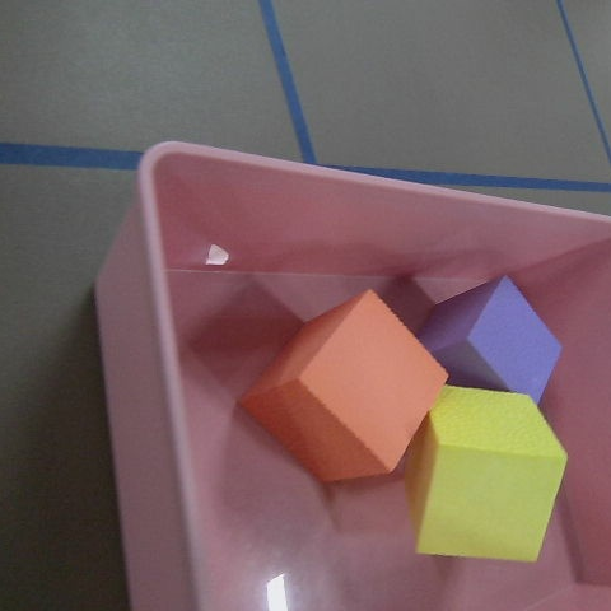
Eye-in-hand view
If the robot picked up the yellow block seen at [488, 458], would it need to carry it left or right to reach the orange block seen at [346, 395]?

left

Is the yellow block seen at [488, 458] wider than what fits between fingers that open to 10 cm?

nope

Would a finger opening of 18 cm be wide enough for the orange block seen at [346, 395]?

yep

